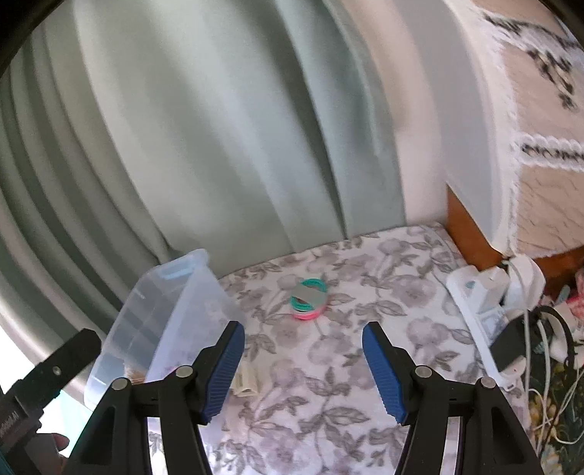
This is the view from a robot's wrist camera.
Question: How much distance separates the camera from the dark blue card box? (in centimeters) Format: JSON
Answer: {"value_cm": null}

